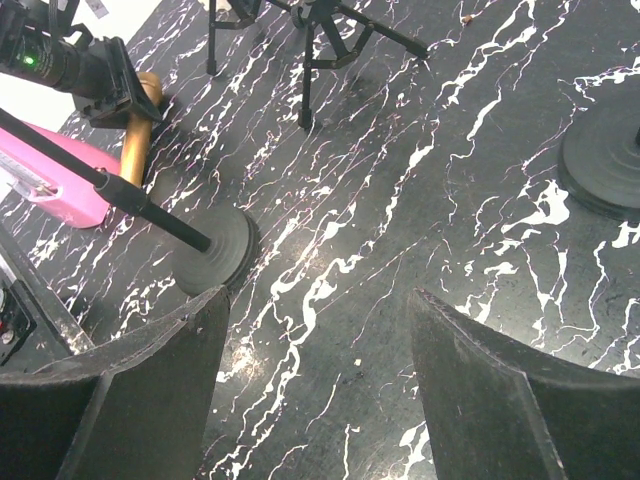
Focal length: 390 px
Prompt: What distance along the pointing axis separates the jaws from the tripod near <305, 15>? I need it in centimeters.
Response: 35.1 cm in the pointing direction.

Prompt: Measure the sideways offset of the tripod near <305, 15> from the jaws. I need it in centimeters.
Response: It comes to 1.5 cm to the left.

